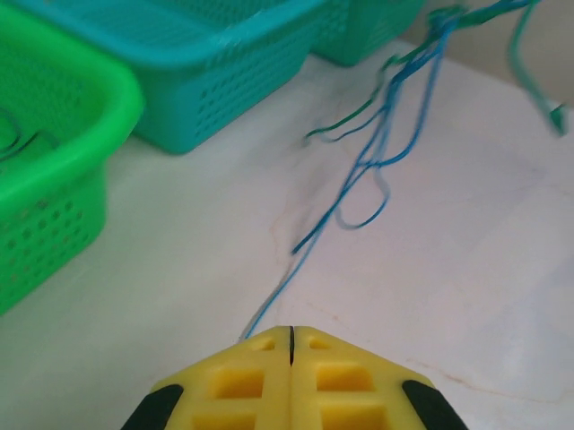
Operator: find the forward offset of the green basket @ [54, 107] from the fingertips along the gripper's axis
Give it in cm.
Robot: 15.0 cm
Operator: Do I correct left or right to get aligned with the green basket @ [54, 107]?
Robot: left
